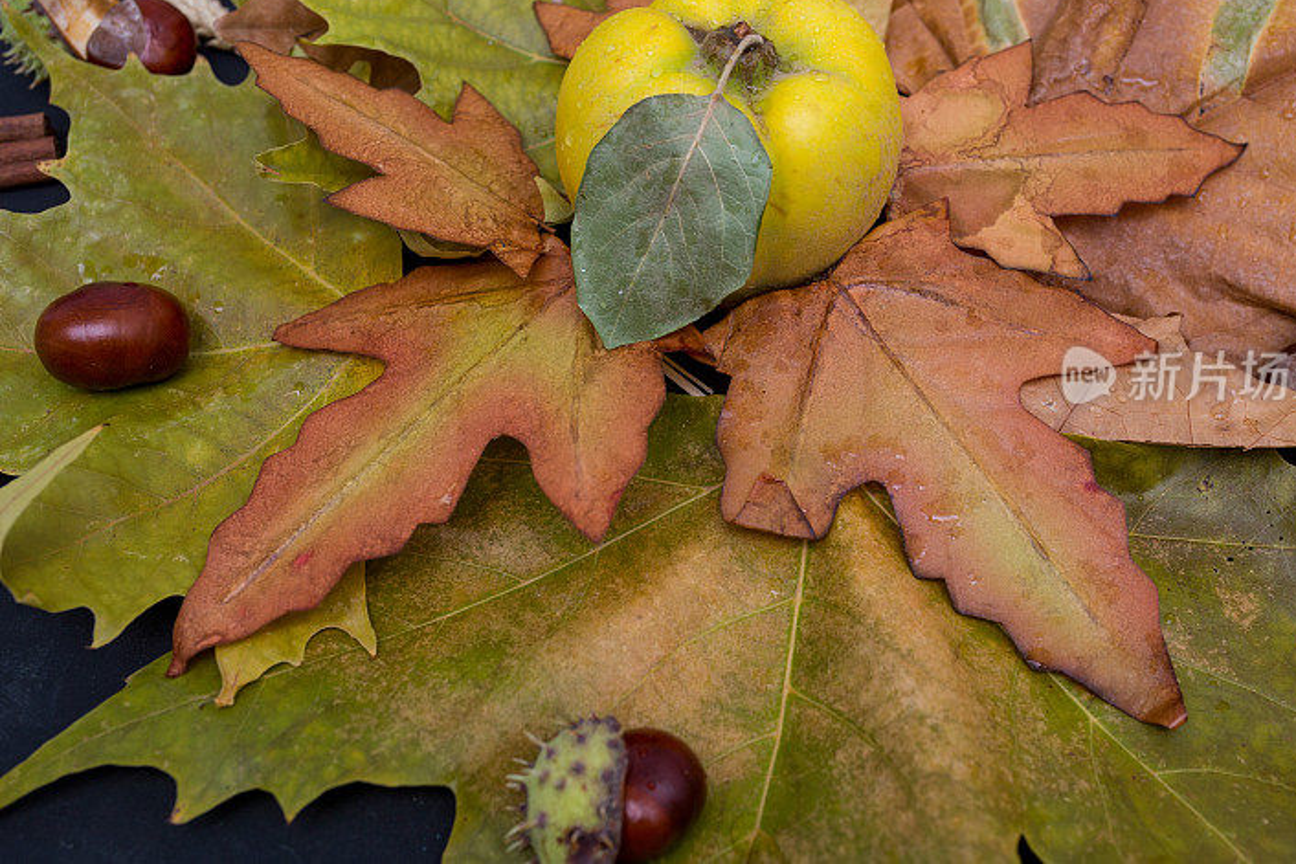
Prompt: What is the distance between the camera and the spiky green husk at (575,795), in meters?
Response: 0.298 m.

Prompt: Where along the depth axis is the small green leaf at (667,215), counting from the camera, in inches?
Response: 12.5 in.

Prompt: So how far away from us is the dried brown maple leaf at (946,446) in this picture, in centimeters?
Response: 33.0 cm.

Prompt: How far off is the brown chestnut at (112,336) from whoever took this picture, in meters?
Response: 0.342 m.

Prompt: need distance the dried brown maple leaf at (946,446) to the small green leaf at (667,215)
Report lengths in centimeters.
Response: 7.4 cm.

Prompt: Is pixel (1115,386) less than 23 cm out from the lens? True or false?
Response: False.

